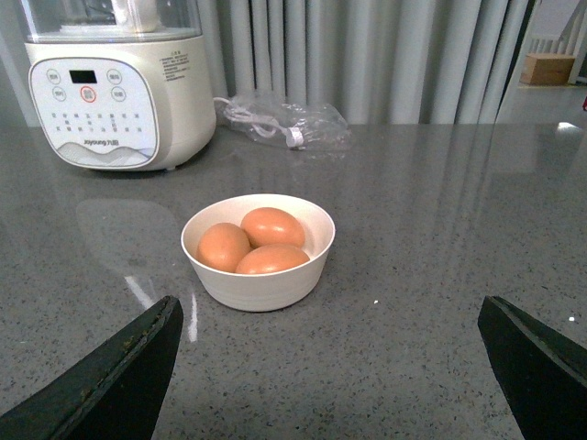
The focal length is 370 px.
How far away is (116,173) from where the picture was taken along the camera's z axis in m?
0.51

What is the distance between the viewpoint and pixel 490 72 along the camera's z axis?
672 millimetres

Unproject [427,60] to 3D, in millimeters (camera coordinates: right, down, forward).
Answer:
(245, -301, 666)

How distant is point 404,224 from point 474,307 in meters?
0.13

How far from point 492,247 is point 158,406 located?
33.4cm

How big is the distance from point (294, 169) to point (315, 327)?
0.30m

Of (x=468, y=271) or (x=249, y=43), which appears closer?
(x=468, y=271)

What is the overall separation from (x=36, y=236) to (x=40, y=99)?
0.558 feet

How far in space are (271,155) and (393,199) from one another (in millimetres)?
218

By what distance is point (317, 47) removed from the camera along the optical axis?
0.64 m

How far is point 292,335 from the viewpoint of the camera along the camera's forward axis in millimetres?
254

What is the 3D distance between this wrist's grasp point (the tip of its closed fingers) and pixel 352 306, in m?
0.18

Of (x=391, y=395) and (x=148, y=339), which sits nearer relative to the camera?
(x=148, y=339)

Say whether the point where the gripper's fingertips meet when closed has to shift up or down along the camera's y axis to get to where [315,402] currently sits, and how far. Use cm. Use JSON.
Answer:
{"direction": "down", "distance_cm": 8.1}

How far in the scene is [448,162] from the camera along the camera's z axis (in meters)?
0.53

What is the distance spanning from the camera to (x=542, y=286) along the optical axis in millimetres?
293

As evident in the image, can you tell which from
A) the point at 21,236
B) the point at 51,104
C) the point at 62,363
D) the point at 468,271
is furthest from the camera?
the point at 51,104

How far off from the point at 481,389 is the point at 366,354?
69 millimetres

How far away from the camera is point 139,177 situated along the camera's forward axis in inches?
19.41

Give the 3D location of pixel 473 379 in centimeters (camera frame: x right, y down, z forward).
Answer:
(10.9, 9.5, 22.1)

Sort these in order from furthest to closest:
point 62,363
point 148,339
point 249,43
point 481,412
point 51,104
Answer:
1. point 249,43
2. point 51,104
3. point 62,363
4. point 481,412
5. point 148,339

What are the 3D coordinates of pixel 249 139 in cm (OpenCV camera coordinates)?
(-7.8, -14.6, 62.9)

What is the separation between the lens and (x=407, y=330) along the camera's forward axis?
10.06 inches

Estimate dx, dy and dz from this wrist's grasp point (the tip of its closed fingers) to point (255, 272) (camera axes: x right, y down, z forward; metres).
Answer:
(-0.035, 0.010, 0.149)

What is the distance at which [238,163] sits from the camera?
53.4 cm

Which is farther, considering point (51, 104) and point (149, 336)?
point (51, 104)

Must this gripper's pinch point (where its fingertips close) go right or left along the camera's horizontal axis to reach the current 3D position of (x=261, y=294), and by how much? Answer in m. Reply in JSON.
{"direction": "left", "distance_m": 0.030}
